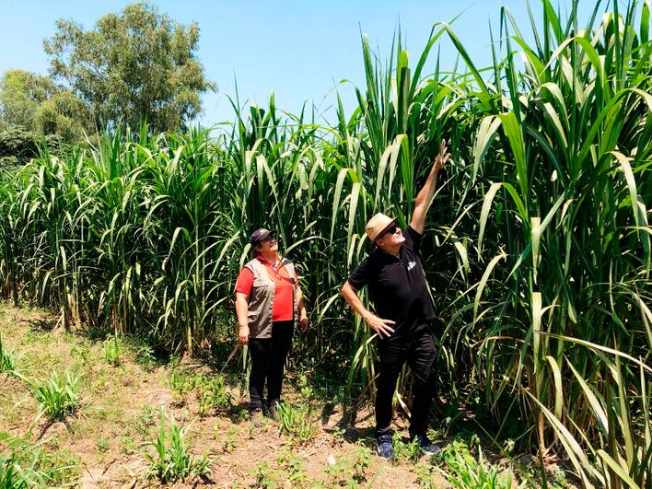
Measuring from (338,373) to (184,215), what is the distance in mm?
1705

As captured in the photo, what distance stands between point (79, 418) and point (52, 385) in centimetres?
28

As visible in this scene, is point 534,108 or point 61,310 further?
point 61,310

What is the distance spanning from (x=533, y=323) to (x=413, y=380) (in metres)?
0.93

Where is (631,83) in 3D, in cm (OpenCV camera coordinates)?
(122, -64, 191)

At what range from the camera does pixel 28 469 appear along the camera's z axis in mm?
2254

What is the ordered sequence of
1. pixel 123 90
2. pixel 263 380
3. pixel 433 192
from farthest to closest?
pixel 123 90 > pixel 263 380 > pixel 433 192

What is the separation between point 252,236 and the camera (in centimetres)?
303

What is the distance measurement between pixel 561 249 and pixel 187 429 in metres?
2.15

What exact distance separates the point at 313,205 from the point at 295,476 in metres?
1.70

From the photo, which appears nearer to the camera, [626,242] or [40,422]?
[626,242]

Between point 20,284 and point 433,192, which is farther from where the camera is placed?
point 20,284

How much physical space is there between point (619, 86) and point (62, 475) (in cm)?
319

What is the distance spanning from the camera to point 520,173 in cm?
202

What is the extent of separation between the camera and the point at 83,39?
23392 mm

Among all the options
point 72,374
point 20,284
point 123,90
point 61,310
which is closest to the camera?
point 72,374

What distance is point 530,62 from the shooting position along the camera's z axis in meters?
2.16

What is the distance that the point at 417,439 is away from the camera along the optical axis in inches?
101

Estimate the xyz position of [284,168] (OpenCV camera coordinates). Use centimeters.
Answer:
(-29, -53, 338)

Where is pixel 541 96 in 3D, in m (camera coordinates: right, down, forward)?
(0.95, -0.65, 2.13)

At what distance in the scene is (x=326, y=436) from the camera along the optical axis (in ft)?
9.22

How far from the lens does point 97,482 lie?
251 centimetres

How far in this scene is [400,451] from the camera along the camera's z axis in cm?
252
